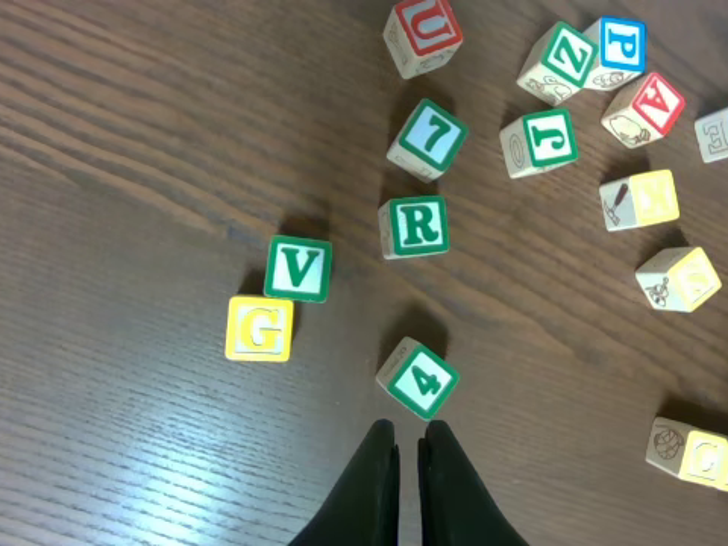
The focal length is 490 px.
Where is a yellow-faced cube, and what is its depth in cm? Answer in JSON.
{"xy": [261, 316], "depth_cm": 23.7}
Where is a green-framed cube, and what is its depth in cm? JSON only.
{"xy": [299, 257], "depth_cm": 24.2}
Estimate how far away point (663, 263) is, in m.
0.30
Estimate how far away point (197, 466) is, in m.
0.26
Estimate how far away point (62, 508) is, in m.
0.24
